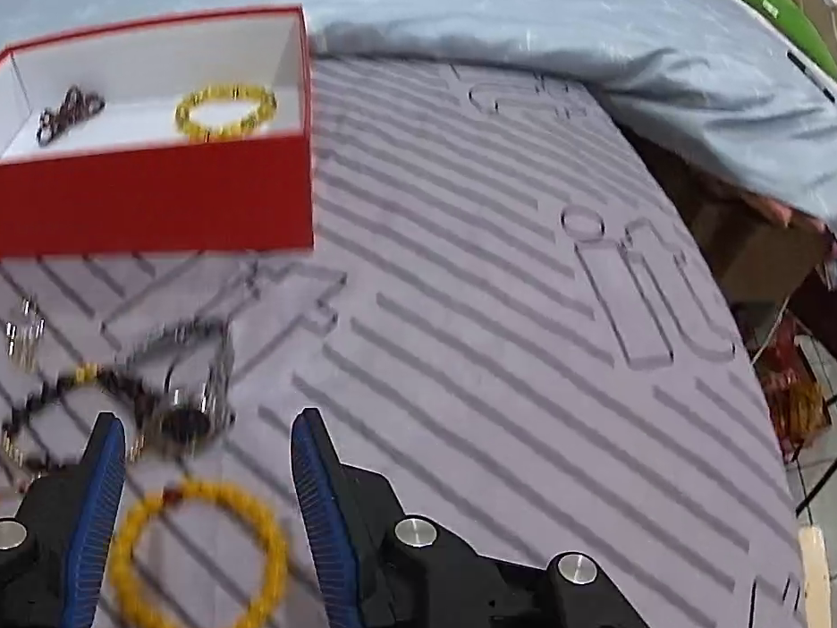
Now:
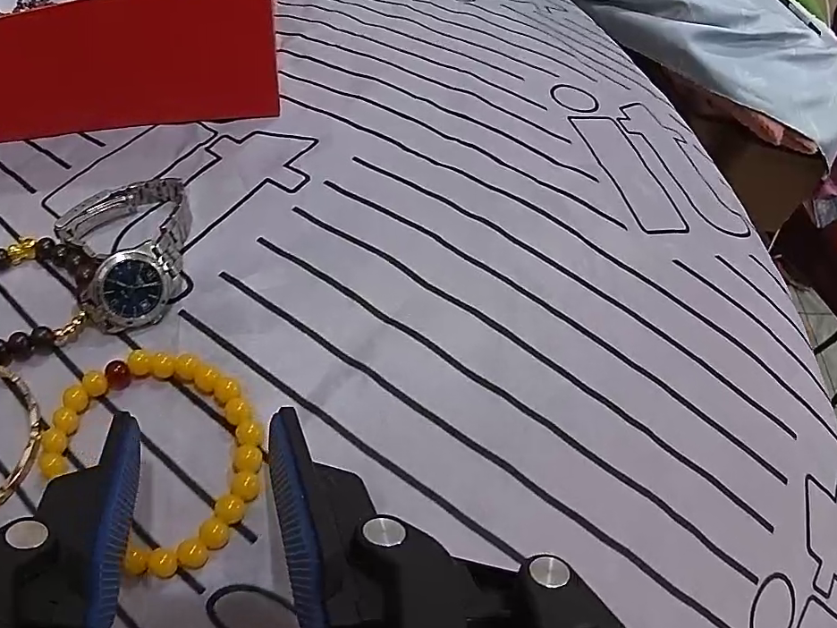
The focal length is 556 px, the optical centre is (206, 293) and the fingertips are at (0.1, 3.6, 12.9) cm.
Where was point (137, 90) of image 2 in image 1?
[182, 223]
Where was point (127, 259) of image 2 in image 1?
[180, 395]
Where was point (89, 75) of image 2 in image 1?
[142, 210]
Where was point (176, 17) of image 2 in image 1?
[218, 165]
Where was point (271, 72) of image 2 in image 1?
[306, 207]
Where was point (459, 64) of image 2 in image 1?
[478, 188]
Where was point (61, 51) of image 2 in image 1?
[112, 188]
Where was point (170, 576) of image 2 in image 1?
out of view
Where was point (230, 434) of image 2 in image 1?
[264, 549]
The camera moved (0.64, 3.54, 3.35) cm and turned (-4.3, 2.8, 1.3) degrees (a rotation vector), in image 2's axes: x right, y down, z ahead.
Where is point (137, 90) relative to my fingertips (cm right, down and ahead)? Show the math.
Same point in image 1: (182, 223)
Lens distortion: too large to triangulate
Depth by eye ≈ 22.6 cm
Right of the camera ≈ -3.0 cm
Down from the camera ≈ -8.7 cm
Offset = (right, down, depth) - fingertips = (-3.0, -8.7, 22.6) - (0.1, 3.6, 12.9) = (-3.1, -12.3, 9.7) cm
Between the fingers? no
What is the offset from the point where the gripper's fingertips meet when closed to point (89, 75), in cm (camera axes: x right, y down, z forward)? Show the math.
Same point in image 1: (142, 210)
Lens distortion: too large to triangulate
Depth by eye ≈ 22.0 cm
Right of the camera ≈ -5.0 cm
Down from the camera ≈ -9.3 cm
Offset = (right, down, depth) - fingertips = (-5.0, -9.3, 22.0) - (0.1, 3.6, 12.9) = (-5.1, -12.9, 9.1) cm
Between the fingers? no
